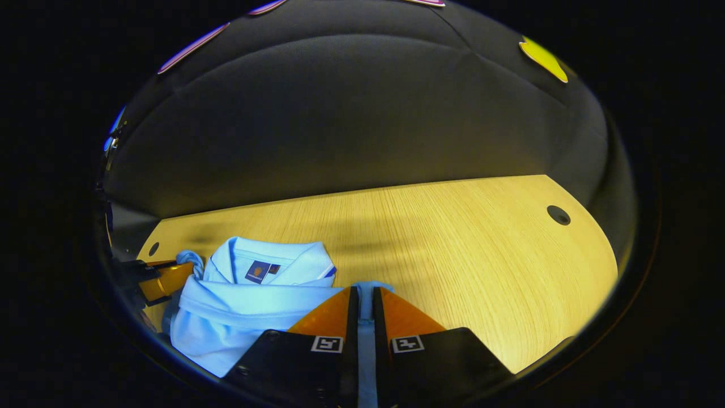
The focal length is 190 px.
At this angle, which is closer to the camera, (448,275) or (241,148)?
(448,275)

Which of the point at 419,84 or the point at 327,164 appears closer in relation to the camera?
the point at 419,84

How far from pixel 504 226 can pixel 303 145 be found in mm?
288

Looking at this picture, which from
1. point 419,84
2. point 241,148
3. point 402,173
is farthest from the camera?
point 402,173

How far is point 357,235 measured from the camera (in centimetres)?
21.5

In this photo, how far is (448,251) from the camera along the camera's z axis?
181mm

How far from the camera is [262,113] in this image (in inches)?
6.04

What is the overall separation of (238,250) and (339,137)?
210 mm

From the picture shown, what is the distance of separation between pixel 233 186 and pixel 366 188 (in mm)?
214

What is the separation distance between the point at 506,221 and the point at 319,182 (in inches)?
11.02

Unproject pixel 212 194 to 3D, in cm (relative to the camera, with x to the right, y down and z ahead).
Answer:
(-26.1, -2.8, 23.5)

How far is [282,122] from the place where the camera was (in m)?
0.169

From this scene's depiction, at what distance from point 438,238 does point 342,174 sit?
6.26 inches

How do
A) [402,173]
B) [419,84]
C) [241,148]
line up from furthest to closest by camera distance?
1. [402,173]
2. [241,148]
3. [419,84]

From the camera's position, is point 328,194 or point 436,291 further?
point 328,194

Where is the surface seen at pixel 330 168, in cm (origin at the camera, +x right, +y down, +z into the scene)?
(-4.4, -6.3, 23.8)

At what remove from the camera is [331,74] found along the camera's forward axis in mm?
130

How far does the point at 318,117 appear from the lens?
0.172 meters

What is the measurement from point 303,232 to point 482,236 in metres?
0.228

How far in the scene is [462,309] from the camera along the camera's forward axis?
0.127 m

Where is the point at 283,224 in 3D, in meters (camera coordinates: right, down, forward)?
(-0.113, 0.024, 0.241)

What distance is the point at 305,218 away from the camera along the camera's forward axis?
0.805 feet

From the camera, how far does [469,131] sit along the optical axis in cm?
19.6
